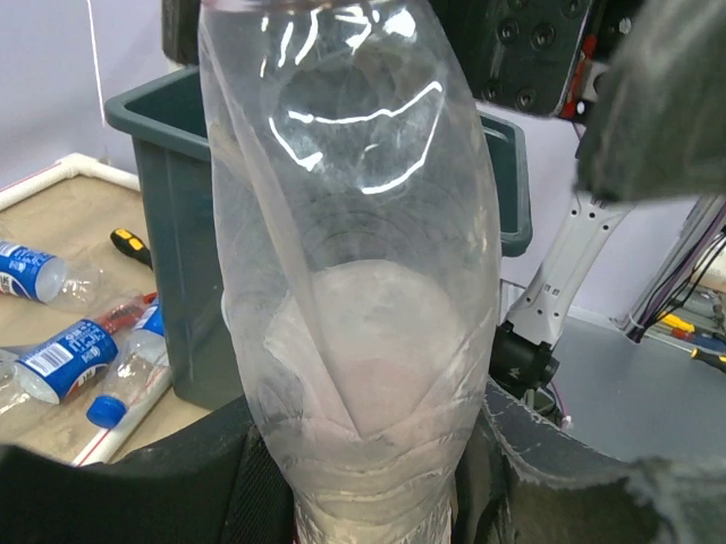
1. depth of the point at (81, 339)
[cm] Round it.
55 cm
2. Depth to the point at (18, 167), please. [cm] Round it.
80 cm
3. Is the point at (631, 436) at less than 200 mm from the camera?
Yep
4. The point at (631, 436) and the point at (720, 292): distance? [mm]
1200 mm
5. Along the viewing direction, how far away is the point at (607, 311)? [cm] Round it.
86 cm
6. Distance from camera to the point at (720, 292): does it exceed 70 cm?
Yep
